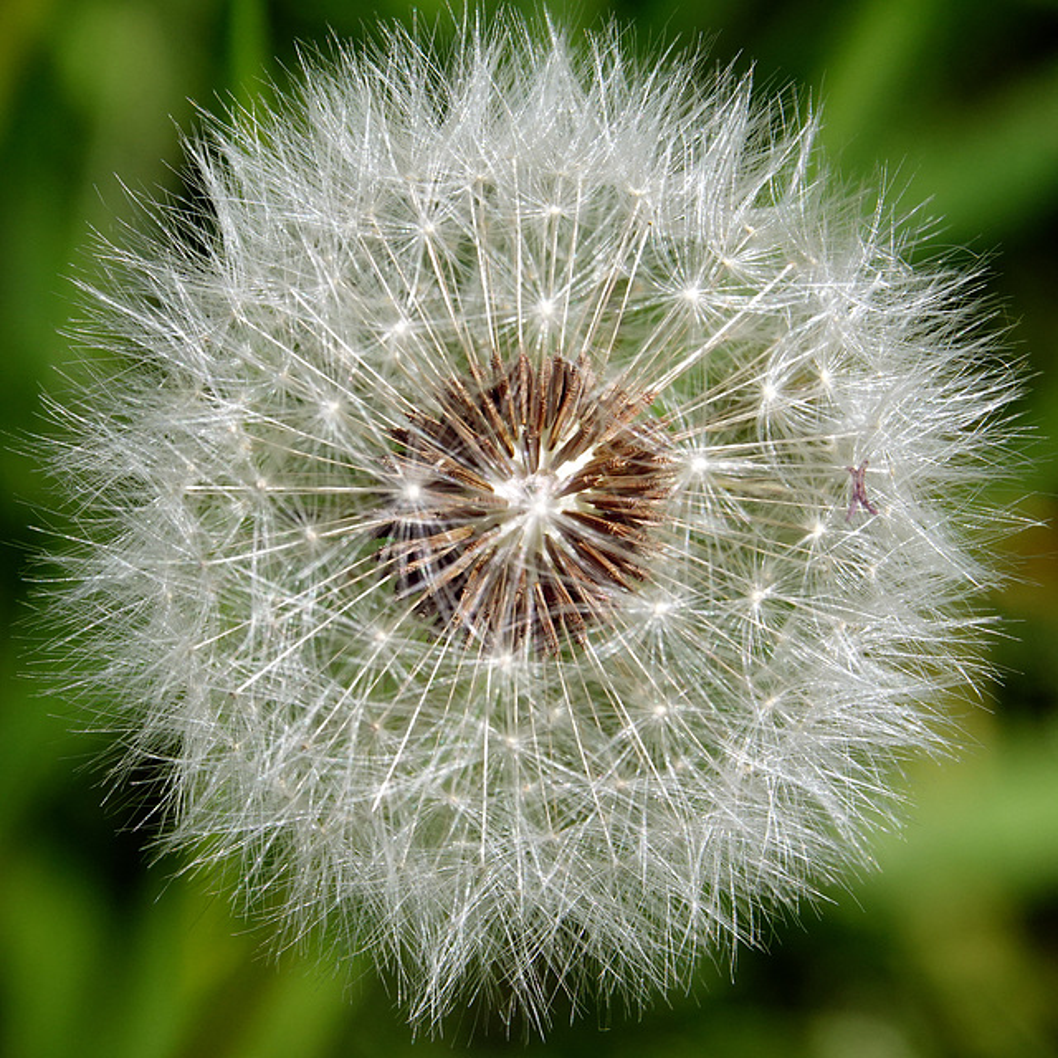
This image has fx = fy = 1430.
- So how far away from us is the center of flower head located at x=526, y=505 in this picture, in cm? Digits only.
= 6
